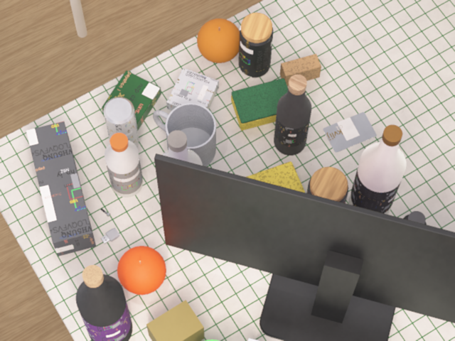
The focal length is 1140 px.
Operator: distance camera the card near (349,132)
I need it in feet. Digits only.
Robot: 6.9
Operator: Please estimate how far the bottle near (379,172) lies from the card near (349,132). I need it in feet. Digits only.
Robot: 0.9
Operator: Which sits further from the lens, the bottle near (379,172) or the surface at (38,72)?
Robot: surface at (38,72)
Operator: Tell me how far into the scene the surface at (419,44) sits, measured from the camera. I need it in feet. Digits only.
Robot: 7.1
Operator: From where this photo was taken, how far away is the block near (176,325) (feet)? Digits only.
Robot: 6.1
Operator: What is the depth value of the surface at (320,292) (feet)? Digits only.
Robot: 6.0
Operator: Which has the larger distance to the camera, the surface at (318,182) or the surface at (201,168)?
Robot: surface at (318,182)
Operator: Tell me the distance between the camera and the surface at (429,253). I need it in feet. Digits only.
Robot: 5.3
